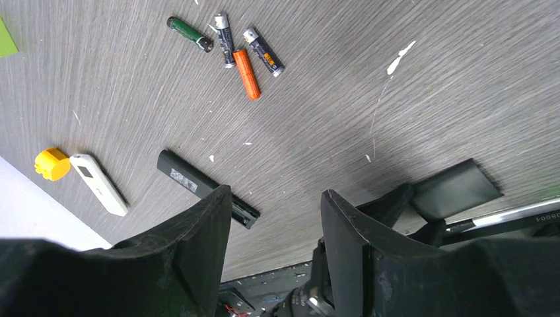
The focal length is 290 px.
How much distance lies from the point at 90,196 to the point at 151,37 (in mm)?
465

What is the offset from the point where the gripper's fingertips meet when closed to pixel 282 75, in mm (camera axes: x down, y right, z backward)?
(-87, 4, -90)

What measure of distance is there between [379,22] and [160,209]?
1.463 ft

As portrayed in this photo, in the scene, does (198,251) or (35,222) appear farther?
(35,222)

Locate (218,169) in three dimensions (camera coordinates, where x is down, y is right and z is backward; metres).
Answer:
(0.012, -0.078, -0.353)

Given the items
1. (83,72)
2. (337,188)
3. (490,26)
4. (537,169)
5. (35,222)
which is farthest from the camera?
(35,222)

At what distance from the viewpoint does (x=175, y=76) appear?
29.0cm

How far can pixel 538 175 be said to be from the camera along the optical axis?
0.662 feet

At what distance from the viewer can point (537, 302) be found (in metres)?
0.030

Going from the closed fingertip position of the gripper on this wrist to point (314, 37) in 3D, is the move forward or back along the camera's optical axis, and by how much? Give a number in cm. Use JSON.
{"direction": "forward", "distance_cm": 6.0}

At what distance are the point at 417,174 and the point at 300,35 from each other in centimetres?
14.9

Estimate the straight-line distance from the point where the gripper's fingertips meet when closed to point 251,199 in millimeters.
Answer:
217

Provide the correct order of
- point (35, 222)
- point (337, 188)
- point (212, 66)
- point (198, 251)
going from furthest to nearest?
point (35, 222) > point (337, 188) > point (212, 66) > point (198, 251)

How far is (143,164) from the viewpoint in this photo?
16.57 inches

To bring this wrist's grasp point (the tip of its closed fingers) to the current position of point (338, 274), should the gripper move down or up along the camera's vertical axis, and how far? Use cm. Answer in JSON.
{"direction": "down", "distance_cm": 2.3}

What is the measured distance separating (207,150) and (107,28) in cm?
16.1

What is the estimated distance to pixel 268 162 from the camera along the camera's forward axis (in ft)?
1.013

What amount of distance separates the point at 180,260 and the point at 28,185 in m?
0.926

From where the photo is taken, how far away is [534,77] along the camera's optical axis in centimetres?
16.9

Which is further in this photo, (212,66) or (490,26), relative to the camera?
(212,66)

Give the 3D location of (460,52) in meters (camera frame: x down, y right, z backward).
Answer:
(-0.067, 0.112, -0.177)

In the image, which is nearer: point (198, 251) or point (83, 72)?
point (198, 251)

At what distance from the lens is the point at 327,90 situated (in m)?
0.231

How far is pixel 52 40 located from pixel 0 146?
0.479m

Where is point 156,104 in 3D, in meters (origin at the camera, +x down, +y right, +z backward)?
(-0.063, -0.145, -0.329)

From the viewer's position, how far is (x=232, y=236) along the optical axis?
44.3 centimetres

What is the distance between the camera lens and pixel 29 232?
711mm
